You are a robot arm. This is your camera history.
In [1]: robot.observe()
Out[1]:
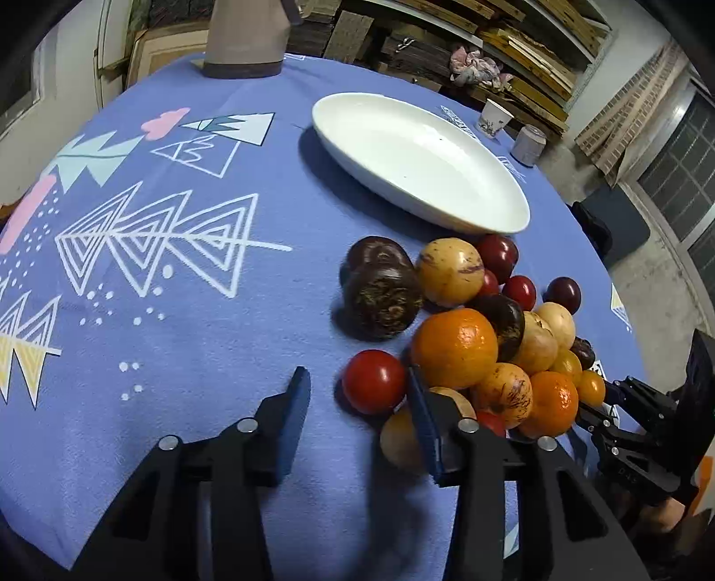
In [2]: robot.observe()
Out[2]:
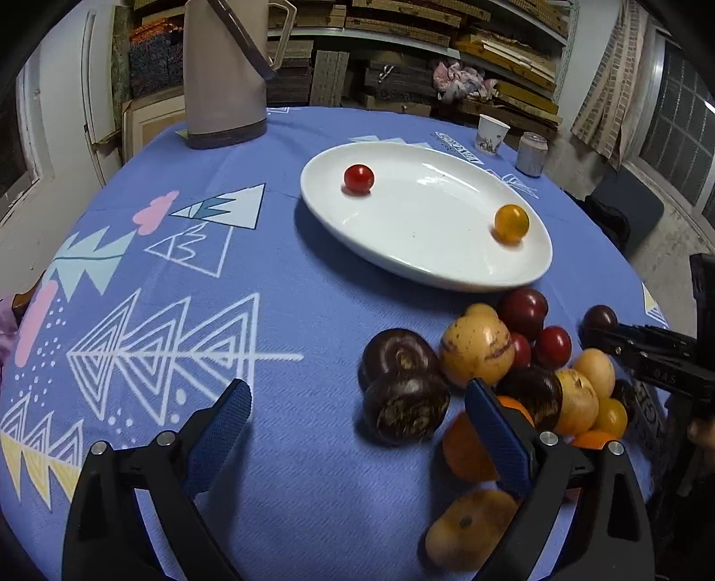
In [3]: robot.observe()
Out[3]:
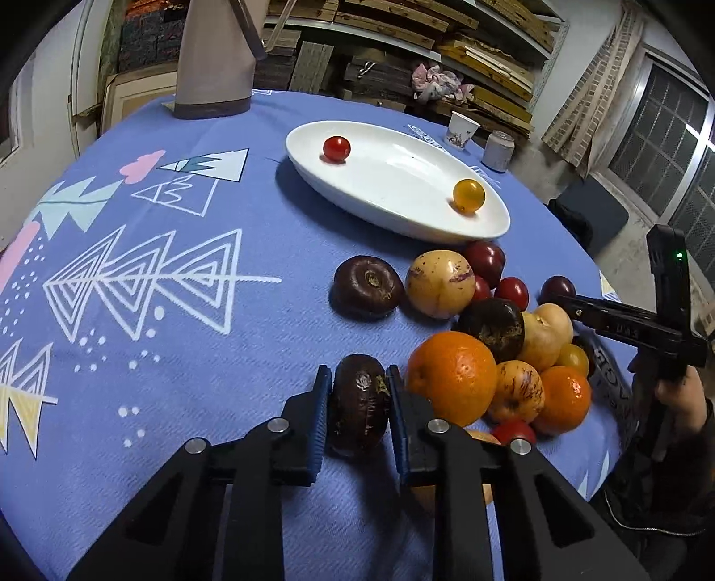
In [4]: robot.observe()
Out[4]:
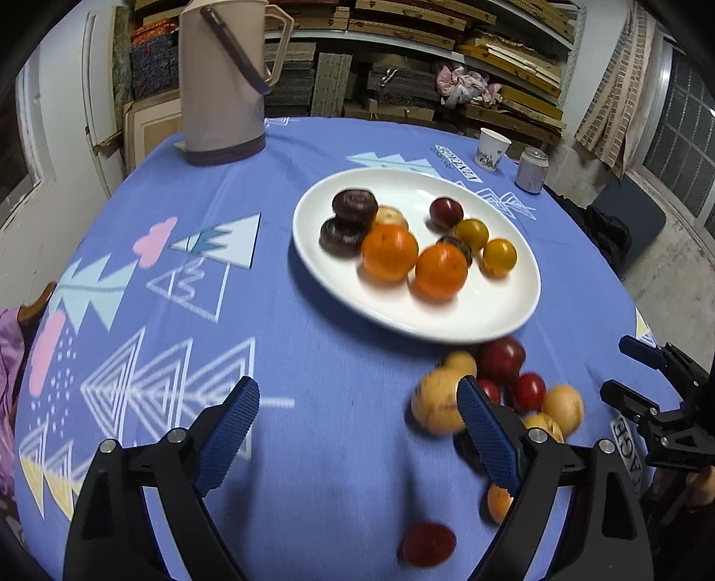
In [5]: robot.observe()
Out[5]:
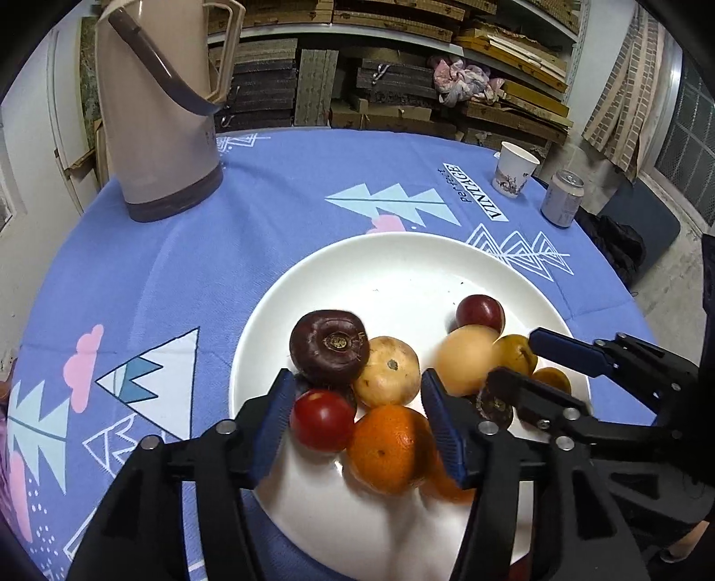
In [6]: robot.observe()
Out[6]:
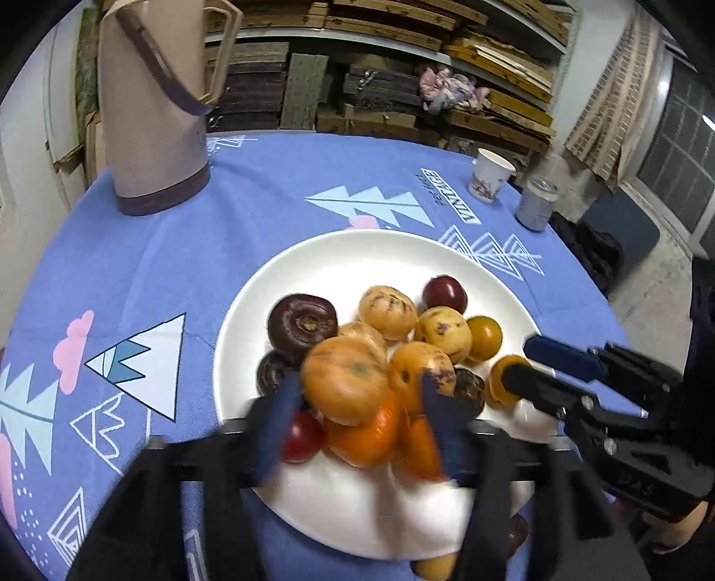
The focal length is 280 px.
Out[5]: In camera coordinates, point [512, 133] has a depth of 1.081 metres.
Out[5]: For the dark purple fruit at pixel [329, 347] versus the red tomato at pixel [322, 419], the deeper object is the dark purple fruit.
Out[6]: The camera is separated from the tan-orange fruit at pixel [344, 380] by 0.113 metres.
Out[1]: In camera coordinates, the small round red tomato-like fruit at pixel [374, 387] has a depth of 0.114 metres.
